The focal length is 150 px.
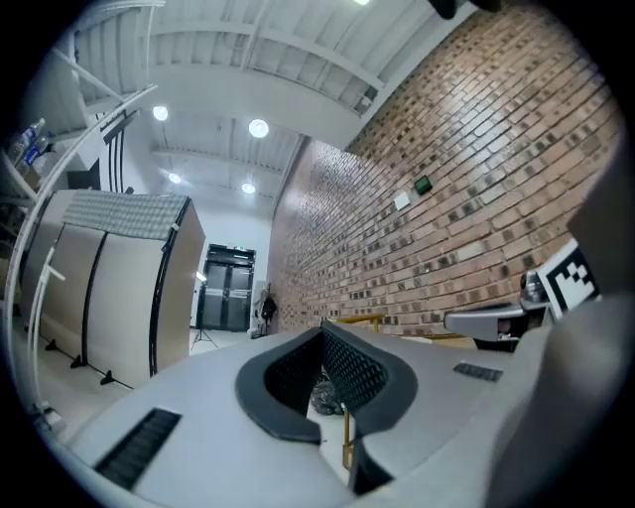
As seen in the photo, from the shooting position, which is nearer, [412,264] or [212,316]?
[412,264]

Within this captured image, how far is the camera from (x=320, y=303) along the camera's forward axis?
1531mm

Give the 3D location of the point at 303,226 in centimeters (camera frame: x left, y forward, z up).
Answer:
(26.3, 246.8, 39.7)

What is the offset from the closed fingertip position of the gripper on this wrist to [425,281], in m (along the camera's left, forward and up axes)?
(-0.514, 0.531, -0.099)

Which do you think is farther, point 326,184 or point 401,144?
point 326,184

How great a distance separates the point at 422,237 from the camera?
68.9 centimetres

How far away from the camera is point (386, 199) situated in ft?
3.091

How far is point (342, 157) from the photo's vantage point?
1.572 metres

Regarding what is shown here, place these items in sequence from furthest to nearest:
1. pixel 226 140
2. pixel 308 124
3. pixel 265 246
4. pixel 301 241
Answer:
pixel 265 246 → pixel 226 140 → pixel 301 241 → pixel 308 124

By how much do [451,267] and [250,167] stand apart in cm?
633.7

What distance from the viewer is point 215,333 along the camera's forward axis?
3.796 metres

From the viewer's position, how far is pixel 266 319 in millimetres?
3052

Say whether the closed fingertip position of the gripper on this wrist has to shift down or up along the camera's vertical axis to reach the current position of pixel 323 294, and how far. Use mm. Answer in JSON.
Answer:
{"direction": "down", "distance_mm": 396}

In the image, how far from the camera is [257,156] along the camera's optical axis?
15.438ft

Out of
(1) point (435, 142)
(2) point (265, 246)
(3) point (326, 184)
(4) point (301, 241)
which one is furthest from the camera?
(2) point (265, 246)

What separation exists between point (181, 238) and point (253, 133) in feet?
11.835

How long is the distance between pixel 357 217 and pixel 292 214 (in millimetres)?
2336

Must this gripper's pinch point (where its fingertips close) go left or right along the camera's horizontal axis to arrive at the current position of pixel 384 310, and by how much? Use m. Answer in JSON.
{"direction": "right", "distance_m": 0.387}

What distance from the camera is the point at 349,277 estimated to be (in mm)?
1182

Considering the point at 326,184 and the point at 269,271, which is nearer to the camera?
the point at 326,184

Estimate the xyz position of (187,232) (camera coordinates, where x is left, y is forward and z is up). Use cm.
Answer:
(134.6, 123.8, 18.2)

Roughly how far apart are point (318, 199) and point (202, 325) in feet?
18.287

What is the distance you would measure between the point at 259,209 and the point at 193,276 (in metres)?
5.415

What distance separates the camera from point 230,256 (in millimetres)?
5323

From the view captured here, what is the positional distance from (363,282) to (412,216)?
54.3 centimetres

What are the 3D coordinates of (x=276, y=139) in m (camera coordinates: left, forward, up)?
(1.402, 4.190, 3.669)

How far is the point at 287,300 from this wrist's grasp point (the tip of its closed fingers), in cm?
274.4
